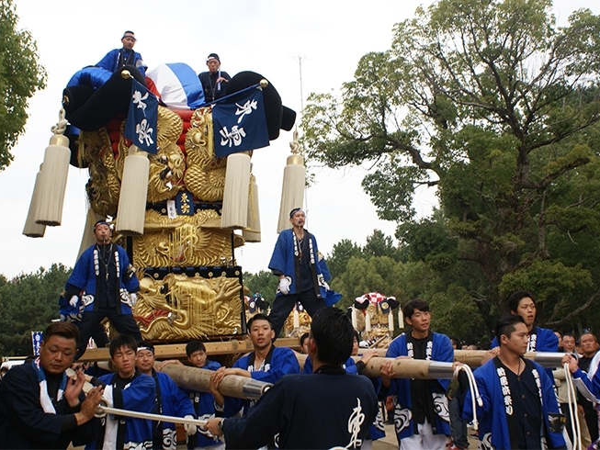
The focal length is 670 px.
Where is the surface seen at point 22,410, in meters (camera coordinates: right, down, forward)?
(-1.42, 0.95, 3.45)

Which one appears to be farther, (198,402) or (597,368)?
(198,402)

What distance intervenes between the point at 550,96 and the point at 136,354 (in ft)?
58.9

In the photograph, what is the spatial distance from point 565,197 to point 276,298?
48.6 feet

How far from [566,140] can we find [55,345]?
77.3ft

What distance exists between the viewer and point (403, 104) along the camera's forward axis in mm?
21015

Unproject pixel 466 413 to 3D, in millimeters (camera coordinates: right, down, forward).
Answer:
(1022, 1160, 4126)

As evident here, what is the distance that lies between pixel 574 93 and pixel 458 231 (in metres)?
6.66

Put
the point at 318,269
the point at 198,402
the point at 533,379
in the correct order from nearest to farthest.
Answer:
1. the point at 533,379
2. the point at 198,402
3. the point at 318,269

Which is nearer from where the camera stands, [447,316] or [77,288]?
[77,288]

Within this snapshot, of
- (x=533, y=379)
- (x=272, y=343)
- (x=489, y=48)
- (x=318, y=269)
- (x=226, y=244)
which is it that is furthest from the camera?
(x=489, y=48)

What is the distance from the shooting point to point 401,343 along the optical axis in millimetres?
5578

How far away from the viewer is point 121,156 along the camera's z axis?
8.92 metres

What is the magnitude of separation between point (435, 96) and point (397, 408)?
55.4 feet

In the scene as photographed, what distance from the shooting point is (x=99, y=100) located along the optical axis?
853 cm

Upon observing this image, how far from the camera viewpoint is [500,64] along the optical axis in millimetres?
20594

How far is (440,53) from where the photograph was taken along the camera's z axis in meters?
20.9

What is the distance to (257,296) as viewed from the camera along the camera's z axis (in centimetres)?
1302

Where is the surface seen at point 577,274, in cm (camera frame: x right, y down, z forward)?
(732, 130, 1768)

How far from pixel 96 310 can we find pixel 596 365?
478cm

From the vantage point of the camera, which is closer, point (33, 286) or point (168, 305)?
point (168, 305)

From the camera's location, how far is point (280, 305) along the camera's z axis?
7.53 m

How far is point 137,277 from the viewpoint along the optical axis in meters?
8.08
